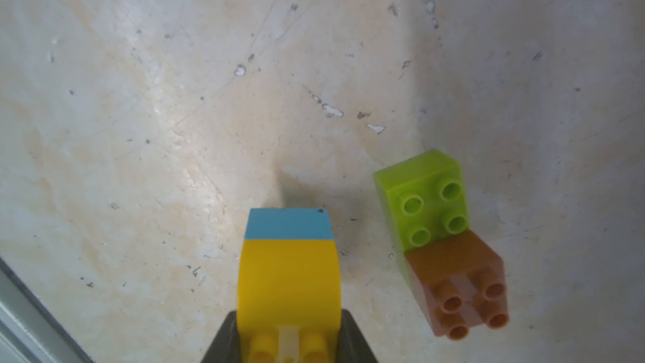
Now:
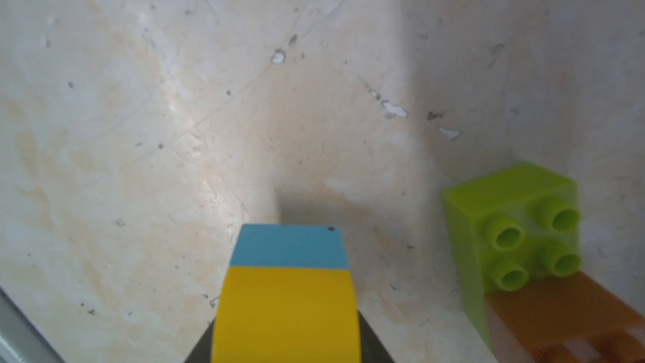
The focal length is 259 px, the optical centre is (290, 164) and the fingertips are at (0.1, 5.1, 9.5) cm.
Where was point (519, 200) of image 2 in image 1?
[421, 178]
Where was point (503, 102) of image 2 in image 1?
[414, 104]
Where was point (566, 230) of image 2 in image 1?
[453, 198]
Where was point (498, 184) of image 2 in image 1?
[410, 167]
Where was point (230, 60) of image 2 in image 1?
[202, 73]
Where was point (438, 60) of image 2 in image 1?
[362, 73]
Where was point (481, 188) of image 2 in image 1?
[399, 170]
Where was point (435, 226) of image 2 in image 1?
[371, 202]
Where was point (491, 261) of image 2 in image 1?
[406, 226]
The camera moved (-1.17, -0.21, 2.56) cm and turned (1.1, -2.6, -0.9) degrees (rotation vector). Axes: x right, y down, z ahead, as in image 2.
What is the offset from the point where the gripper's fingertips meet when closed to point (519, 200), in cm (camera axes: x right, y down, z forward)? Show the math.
Same point in image 1: (421, 178)
Lens distortion: small
Corrected for the turn = (421, 178) rotated by (-1.1, 2.6, 0.9) degrees = (436, 186)
Shift in x = 436 - 519 = -83 px
Pixels from centre = 436 - 290 = 146 px
Depth = (focal length * move right - pixels from centre * move ahead) / shift = (259 * (-1.17) - 146 * 2.56) / (-83) = (-303.03 - 373.76) / (-83) = -676.79 / (-83) = 8.2 cm
Right of the camera = (x - centre x) * depth / focal length = (519 - 290) * 8.2 / 259 = 7.3 cm
Down from the camera = (y - centre y) * depth / focal length = (200 - 164) * 8.2 / 259 = 1.1 cm
From the fingertips = (right, down, depth) - fingertips = (7.3, 1.1, 8.2) - (0.1, 5.1, 9.5) = (7.2, -4.0, -1.3) cm
Between the fingers? no
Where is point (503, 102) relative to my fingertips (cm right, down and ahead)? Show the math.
Same point in image 1: (414, 104)
Lens distortion: small
Corrected for the turn = (414, 104) rotated by (-1.1, 2.6, 0.9) degrees = (429, 110)
Shift in x = 429 - 503 = -74 px
Pixels from centre = 429 - 290 = 139 px
Depth = (focal length * move right - pixels from centre * move ahead) / shift = (259 * (-1.17) - 139 * 2.56) / (-74) = (-303.03 - 355.84) / (-74) = -658.87 / (-74) = 8.9 cm
Right of the camera = (x - centre x) * depth / focal length = (503 - 290) * 8.9 / 259 = 7.3 cm
Down from the camera = (y - centre y) * depth / focal length = (102 - 164) * 8.9 / 259 = -2.1 cm
From the fingertips = (right, down, depth) - fingertips = (7.3, -2.1, 8.9) - (0.1, 5.1, 9.5) = (7.2, -7.2, -0.6) cm
Between the fingers? no
